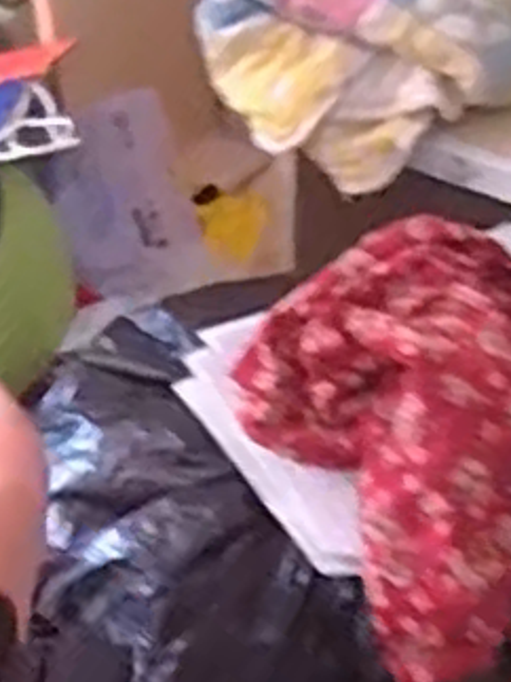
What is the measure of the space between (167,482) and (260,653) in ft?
0.38

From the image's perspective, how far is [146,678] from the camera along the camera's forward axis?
656 millimetres

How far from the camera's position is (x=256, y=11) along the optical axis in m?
0.87

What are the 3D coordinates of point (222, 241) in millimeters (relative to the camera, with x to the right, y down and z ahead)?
(-28, -85, 1083)

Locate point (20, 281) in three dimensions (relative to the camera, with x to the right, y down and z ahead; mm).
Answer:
(-166, -40, 876)

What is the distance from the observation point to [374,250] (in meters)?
0.71

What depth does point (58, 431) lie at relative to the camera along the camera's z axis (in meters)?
0.76

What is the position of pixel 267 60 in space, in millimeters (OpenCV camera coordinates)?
(9, -196, 880)

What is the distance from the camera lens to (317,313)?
27.01 inches

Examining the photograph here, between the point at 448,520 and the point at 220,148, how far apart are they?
2.119 ft

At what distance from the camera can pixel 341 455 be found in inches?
26.91

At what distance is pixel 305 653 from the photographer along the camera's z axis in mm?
664

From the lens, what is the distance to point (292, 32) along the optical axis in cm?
86.8

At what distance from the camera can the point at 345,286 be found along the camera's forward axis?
69.0 centimetres

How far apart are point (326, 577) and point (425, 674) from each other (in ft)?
0.26

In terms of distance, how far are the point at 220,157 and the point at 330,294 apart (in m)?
0.52
